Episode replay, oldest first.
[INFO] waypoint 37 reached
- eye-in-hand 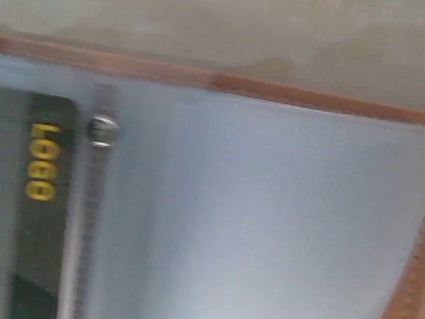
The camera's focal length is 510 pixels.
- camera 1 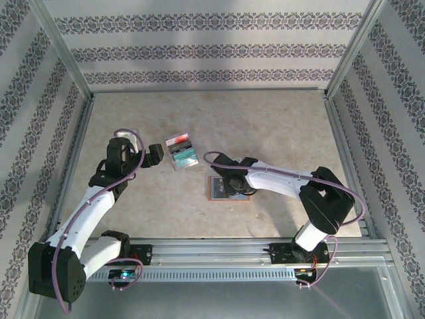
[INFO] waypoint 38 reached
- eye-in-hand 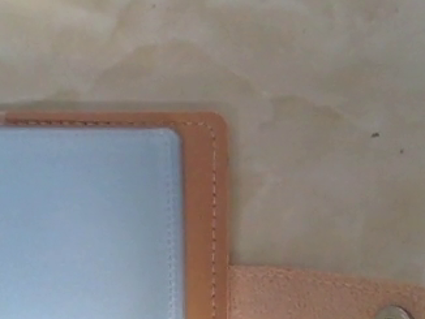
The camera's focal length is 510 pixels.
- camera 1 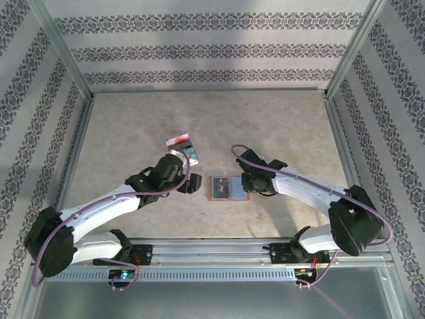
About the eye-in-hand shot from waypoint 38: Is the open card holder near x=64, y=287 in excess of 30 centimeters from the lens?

No

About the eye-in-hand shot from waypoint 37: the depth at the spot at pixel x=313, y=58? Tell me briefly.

I'd estimate 11.7 centimeters.

